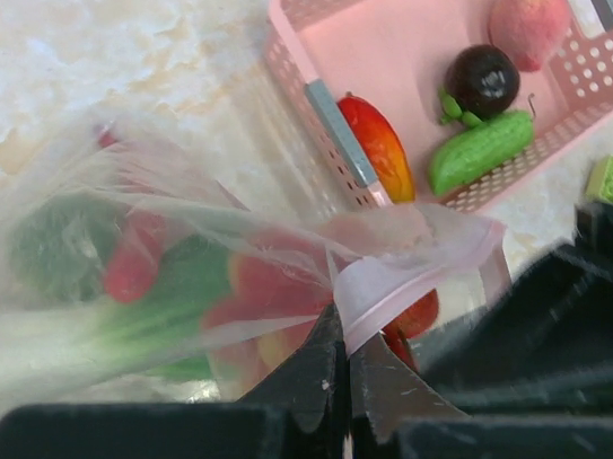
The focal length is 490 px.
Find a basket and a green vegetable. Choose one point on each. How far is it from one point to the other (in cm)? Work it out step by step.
Basket: at (367, 42), depth: about 43.0 cm
Green vegetable: at (480, 149), depth: about 42.0 cm
Offset in the image plane: about 13.7 cm
Depth offset = 43.0 - 42.0 = 1.0 cm
Distance = sqrt(offset in the image plane^2 + depth offset^2) = sqrt(13.7^2 + 1.0^2) = 13.7 cm
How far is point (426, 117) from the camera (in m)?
0.449
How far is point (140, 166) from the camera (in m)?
0.364
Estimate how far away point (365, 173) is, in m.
0.340
